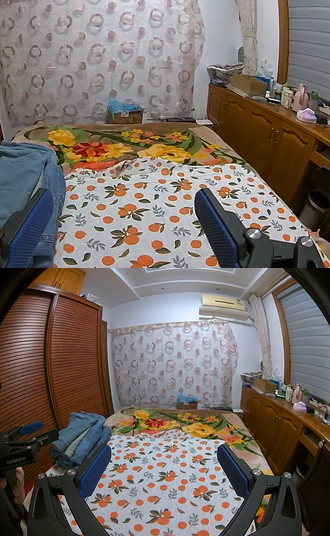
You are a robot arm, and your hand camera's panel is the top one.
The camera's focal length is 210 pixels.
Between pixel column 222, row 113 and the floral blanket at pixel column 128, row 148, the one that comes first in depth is the floral blanket at pixel column 128, row 148.
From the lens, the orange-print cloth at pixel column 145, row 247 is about 0.32 m away.
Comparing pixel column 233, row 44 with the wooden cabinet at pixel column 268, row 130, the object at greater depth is pixel column 233, row 44.
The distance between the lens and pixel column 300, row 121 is 1.27 m.
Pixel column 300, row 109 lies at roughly 1.44 m from the camera.
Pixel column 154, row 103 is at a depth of 2.20 m.
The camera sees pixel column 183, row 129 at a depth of 1.58 m.
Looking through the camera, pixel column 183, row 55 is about 2.10 m away.
